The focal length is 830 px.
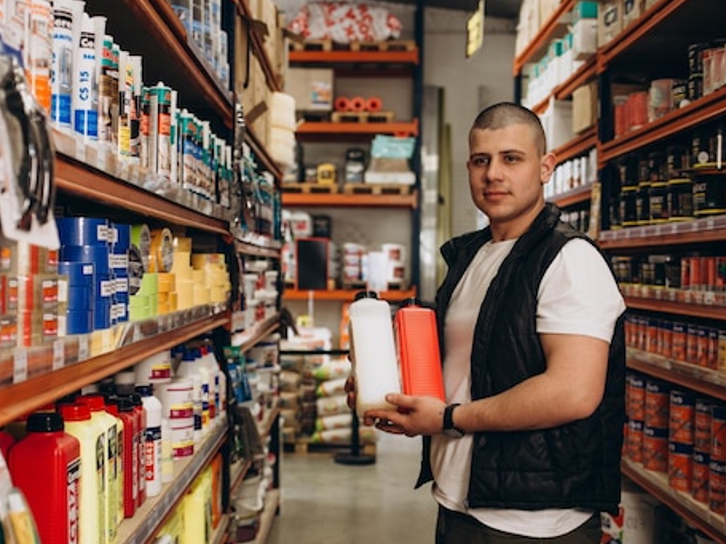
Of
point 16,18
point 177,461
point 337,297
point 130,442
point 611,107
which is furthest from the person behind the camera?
point 337,297

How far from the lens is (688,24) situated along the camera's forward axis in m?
3.53

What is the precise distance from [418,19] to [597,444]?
7.81 m

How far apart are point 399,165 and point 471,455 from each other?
6334mm

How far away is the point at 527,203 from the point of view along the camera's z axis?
2242 mm

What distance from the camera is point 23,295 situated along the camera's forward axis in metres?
1.37

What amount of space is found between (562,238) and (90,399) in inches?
47.4

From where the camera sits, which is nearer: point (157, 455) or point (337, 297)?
point (157, 455)

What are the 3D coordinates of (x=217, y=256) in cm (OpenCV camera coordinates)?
(-55, -6, 317)

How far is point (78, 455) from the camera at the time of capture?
1606 mm

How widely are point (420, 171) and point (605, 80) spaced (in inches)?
183

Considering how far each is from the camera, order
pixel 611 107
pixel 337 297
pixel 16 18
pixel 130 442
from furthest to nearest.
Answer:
pixel 337 297, pixel 611 107, pixel 130 442, pixel 16 18

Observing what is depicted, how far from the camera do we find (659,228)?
3566 millimetres

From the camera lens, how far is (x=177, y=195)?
7.74ft

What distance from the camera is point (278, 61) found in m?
5.48

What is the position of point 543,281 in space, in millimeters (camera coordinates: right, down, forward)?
(446, 24, 2083)

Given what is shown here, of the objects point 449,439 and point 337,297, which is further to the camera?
point 337,297

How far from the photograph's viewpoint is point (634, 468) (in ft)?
12.5

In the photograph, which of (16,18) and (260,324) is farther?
(260,324)

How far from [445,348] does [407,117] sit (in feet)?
23.9

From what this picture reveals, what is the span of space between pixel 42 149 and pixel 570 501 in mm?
1524

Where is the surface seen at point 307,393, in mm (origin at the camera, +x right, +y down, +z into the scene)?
(-483, 1045, 7186)

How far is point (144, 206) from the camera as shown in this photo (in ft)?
6.61
